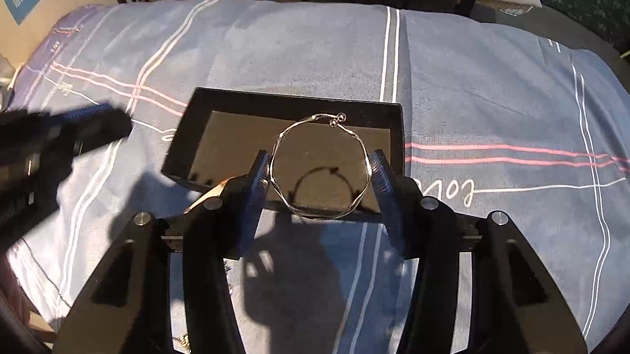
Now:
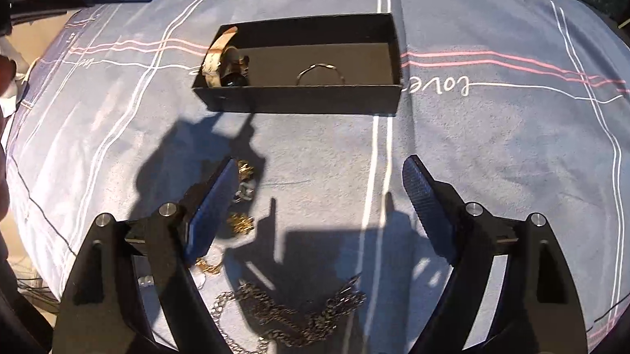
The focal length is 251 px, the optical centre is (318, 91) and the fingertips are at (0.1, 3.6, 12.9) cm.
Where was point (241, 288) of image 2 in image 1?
out of view
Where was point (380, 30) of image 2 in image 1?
[384, 117]
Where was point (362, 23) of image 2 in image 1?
[363, 109]
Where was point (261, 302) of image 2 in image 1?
out of view
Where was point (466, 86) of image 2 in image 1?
[470, 193]
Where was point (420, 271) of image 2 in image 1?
out of view
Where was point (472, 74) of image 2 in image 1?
[479, 178]
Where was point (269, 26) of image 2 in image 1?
[250, 98]
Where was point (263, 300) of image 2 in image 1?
out of view
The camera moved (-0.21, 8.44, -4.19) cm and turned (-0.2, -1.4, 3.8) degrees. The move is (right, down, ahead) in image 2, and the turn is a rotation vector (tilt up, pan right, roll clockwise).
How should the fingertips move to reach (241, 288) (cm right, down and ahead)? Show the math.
In image 1: out of view, so can't triangulate
Depth by eye ≈ 13.8 cm
Right of the camera ≈ -5.9 cm
Down from the camera ≈ 14.9 cm
From the fingertips = (right, down, depth) − fingertips = (-5.9, 14.9, 13.8) − (0.1, 3.6, 12.9) = (-6.0, 11.3, 0.9) cm
Between the fingers? no
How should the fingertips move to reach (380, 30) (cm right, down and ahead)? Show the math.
In image 1: (384, 117)
Lens distortion: small
Corrected for the turn = (384, 117) rotated by (0.2, 1.4, -3.8) degrees = (392, 112)
Parallax in y = 112 − 30 = 82 px
Pixels from centre = 112 − 91 = 21 px
Depth = (focal length × move down − pixels from centre × move ahead) / parallax = (251 × 8.44 − 21 × (-4.19)) / 82 = (2118.44 − (-87.99)) / 82 = 2206.43 / 82 = 26.9 cm
Right of the camera ≈ 6.9 cm
Down from the camera ≈ -6.8 cm
From the fingertips = (right, down, depth) − fingertips = (6.9, -6.8, 26.9) − (0.1, 3.6, 12.9) = (6.8, -10.4, 14.0) cm
Between the fingers? no
